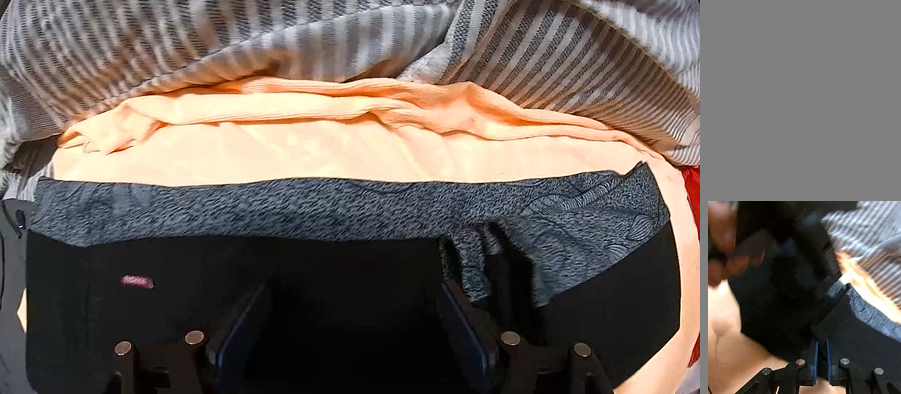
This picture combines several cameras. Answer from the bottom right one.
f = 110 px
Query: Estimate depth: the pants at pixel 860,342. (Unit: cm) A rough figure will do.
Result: About 14 centimeters from the camera.
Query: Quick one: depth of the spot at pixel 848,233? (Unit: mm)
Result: 235 millimeters from the camera.
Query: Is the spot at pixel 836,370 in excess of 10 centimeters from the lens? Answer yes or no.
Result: No
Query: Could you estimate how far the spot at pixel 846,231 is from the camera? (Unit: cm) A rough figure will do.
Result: 23 centimeters, roughly.
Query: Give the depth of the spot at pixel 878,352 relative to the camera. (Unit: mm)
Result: Maybe 129 millimeters.
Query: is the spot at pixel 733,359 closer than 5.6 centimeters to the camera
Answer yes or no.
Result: No
